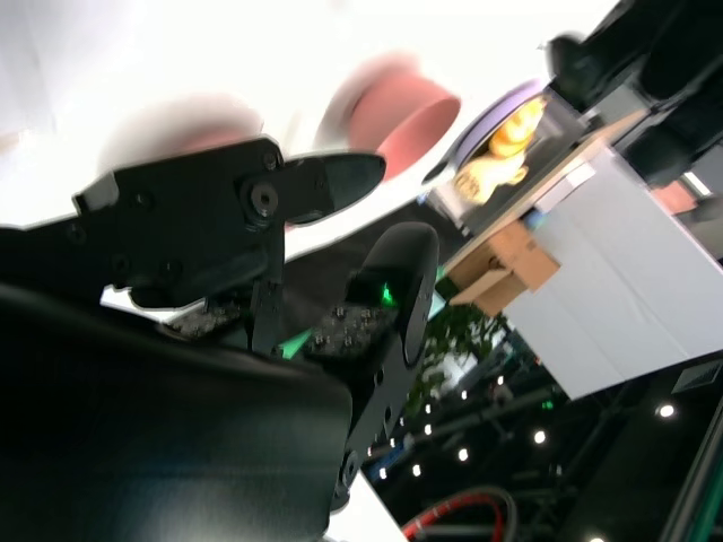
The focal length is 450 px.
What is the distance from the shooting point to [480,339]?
14.003 ft

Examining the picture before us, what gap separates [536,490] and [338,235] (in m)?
4.66

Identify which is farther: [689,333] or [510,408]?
[510,408]

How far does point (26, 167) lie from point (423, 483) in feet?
21.05

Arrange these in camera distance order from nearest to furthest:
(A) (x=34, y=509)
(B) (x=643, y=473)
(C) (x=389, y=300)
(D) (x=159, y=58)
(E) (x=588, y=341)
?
(A) (x=34, y=509)
(C) (x=389, y=300)
(D) (x=159, y=58)
(E) (x=588, y=341)
(B) (x=643, y=473)

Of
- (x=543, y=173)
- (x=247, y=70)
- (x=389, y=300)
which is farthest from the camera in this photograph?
(x=543, y=173)

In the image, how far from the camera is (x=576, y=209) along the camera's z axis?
6.641ft

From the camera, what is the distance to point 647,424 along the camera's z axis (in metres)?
3.72

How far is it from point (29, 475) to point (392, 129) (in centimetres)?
35.0

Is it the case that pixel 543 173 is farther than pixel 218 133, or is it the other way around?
pixel 543 173

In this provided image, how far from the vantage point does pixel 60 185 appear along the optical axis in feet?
0.87

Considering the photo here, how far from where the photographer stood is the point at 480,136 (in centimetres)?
62.0

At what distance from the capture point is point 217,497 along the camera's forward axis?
0.06 meters

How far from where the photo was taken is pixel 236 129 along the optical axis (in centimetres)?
33.3

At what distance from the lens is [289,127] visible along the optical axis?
0.38 m

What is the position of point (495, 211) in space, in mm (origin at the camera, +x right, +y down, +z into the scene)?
(519, -248, 1767)

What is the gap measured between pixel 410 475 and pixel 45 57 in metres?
6.40

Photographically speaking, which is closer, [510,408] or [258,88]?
[258,88]

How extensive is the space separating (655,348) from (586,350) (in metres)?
0.31

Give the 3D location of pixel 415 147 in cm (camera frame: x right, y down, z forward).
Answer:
(5.2, -13.2, 46.2)

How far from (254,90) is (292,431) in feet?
0.95

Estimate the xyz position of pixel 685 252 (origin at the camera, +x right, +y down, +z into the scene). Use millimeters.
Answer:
(1303, -89, 1791)

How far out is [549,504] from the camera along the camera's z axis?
406.7cm
